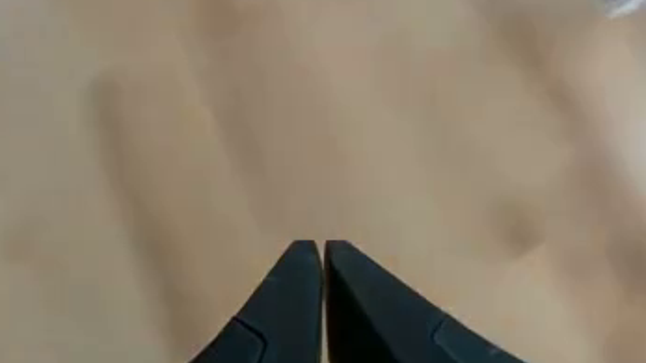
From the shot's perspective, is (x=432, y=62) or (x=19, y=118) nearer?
(x=19, y=118)

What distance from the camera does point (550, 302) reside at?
0.221m

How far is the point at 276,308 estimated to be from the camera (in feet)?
0.256

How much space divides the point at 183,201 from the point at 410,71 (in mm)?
101

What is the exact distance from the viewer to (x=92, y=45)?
8.31 inches

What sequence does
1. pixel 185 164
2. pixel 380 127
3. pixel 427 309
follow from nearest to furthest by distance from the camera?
pixel 427 309, pixel 185 164, pixel 380 127

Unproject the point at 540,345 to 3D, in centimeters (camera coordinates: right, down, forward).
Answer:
(7.4, 5.6, 21.5)

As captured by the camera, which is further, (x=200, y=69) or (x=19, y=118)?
(x=200, y=69)

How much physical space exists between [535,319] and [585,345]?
2.0 centimetres

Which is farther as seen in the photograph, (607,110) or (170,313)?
(607,110)

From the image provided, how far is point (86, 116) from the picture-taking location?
20.3 cm

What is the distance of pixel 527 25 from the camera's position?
25.7cm

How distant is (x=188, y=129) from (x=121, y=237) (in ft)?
0.144

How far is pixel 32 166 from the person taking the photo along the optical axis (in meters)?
0.193

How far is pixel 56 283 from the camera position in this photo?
18.4cm

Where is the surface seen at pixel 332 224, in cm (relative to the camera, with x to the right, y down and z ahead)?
(0.3, 1.5, 21.1)

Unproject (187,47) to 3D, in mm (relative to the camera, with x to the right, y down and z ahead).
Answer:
(-50, -49, 219)

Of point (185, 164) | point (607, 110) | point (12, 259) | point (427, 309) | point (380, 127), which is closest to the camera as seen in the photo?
point (427, 309)

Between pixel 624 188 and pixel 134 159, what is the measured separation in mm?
185

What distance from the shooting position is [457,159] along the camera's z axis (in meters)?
0.230

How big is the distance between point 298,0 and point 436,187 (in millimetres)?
89

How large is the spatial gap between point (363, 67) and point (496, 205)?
0.232 ft

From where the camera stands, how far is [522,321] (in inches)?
8.51
